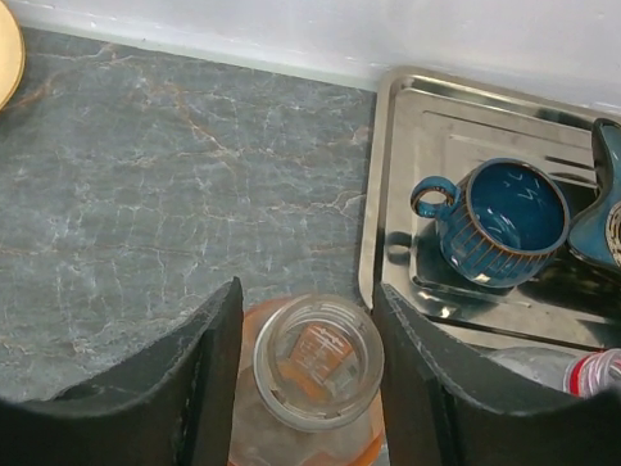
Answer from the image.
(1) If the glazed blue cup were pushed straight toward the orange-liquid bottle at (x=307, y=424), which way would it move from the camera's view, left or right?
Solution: Left.
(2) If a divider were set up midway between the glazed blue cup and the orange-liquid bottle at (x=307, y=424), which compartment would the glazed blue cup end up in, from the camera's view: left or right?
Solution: Right.
